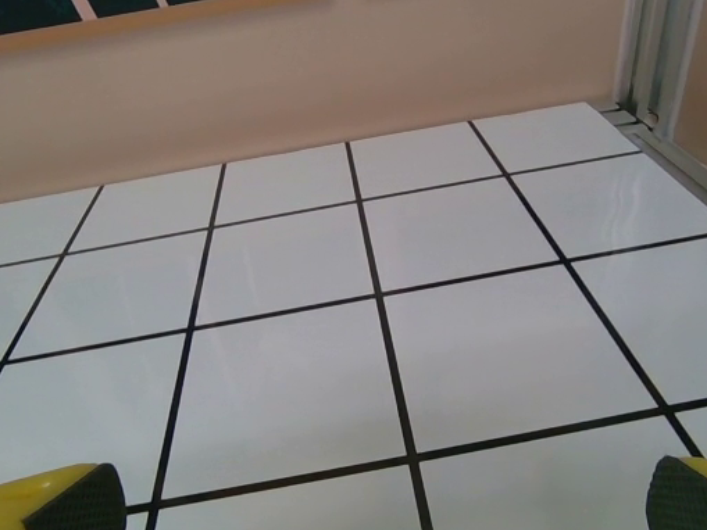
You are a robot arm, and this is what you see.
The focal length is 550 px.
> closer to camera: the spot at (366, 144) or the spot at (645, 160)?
spot at (645, 160)
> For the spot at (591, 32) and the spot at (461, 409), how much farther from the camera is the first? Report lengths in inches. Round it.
9
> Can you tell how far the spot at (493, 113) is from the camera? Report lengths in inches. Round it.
19
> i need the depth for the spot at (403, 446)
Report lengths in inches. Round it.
8
